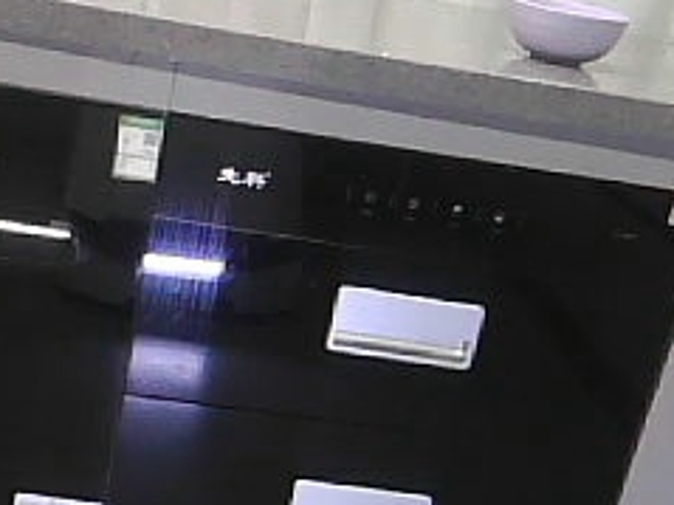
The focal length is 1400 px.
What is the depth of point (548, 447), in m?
1.58
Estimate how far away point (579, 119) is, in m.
1.40
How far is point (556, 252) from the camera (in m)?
1.48
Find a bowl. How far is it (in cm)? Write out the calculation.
Location: (562, 32)
Opposite edges: (510, 23), (616, 40)
Span in pixels = sqrt((616 - 510)^2 + (40 - 23)^2) = 107 px
Real span: about 11.2 cm
Distance = focal length * real span / span in pixels = 1400 * 11.2 / 107 = 146.5 cm
